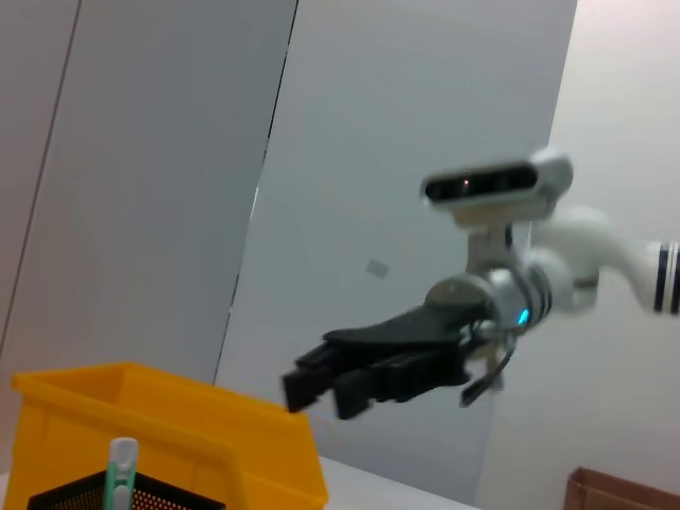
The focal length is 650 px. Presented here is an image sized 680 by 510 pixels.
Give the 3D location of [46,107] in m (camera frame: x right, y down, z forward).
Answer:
(-0.247, -0.129, 0.562)

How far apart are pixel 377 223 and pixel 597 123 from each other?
5.994 ft

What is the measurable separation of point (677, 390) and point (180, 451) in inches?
97.99

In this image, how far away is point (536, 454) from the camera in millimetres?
2522

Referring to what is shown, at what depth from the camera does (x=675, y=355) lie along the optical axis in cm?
245.0

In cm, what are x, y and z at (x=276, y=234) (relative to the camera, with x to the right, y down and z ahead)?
(-8.4, -3.5, 95.8)

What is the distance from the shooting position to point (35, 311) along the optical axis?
59.6 cm

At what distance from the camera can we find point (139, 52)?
0.659 m

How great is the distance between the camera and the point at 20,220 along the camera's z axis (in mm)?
560

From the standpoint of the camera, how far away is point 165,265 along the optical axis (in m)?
0.776

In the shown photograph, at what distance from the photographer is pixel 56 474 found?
463 mm

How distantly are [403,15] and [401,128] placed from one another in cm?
16.4

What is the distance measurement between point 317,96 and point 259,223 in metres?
0.207

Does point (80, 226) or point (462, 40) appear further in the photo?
point (462, 40)

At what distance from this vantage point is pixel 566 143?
8.084 ft

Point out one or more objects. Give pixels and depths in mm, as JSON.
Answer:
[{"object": "glue stick", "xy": [122, 468], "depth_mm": 351}]

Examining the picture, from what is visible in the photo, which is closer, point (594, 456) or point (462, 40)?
point (462, 40)

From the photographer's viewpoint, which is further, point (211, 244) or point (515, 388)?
point (515, 388)
